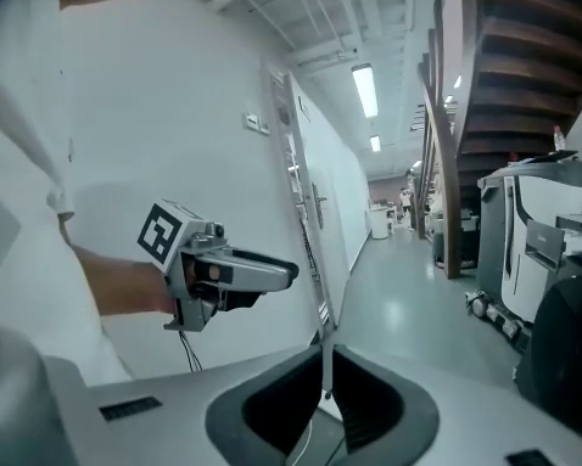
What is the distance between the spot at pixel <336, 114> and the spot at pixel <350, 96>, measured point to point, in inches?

18 in

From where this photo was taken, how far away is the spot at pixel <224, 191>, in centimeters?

78 cm

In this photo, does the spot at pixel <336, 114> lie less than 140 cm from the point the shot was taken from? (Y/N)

N

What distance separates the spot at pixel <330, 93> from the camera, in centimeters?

239 cm

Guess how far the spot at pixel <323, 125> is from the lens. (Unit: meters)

1.98 m

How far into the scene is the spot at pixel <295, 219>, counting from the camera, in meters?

1.28 m

